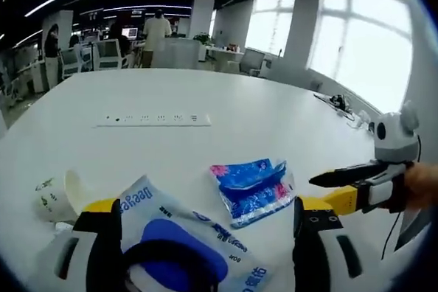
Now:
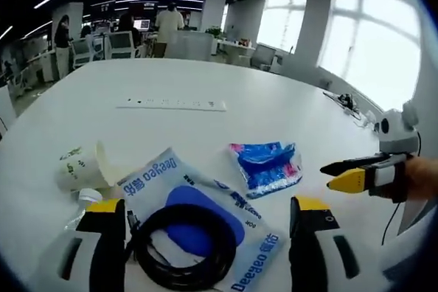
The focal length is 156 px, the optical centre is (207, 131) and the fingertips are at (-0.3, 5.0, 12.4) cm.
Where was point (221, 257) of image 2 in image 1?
out of view
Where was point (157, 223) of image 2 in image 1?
[133, 259]
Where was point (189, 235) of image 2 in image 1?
[167, 271]
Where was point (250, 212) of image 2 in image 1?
[234, 245]
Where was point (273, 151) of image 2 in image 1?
[261, 170]
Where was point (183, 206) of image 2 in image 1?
[159, 242]
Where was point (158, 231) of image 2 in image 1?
[135, 266]
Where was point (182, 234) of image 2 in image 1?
[160, 271]
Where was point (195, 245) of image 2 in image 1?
[174, 282]
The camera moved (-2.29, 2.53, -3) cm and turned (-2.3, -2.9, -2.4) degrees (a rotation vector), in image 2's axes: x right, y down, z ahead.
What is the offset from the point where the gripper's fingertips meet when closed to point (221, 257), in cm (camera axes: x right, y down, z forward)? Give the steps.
Match in image 1: out of view, so can't triangulate
Estimated depth ~ 13.0 cm
Right of the camera ~ 1.6 cm
Down from the camera ~ 13.9 cm
From the fingertips = (right, down, depth) - fingertips = (1.6, 13.9, 13.0) - (-0.3, 5.0, 12.4) = (1.9, 8.9, 0.6) cm
Between the fingers? no
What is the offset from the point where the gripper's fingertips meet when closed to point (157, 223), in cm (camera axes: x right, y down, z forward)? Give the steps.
Match in image 1: (133, 259)
Lens distortion: too large to triangulate
Estimated depth ~ 15.2 cm
Right of the camera ~ -5.8 cm
Down from the camera ~ 10.7 cm
From the fingertips = (right, down, depth) - fingertips = (-5.8, 10.7, 15.2) - (-0.3, 5.0, 12.4) = (-5.5, 5.7, 2.8) cm
Between the fingers? no
